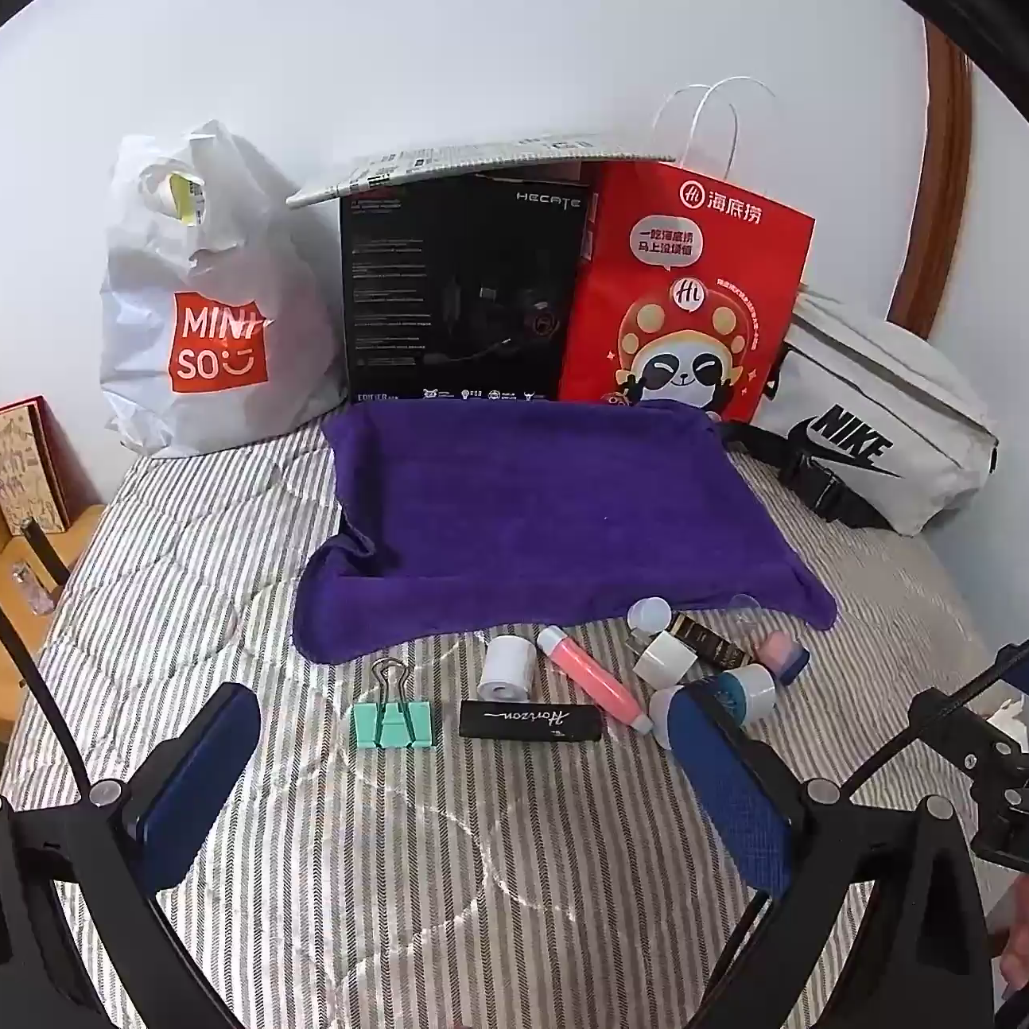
Seen from the camera, the purple towel lies at a depth of 0.369 m.
A gripper closing on the white roll near (510, 657) needs an opening of about 0.027 m.
Measured from the camera, the closer of the Miniso shopping bag near (219, 341) and the white roll near (510, 657) is the white roll.
Looking at the green binder clip and the striped quilted cover, what sits nearer the lens is the striped quilted cover.
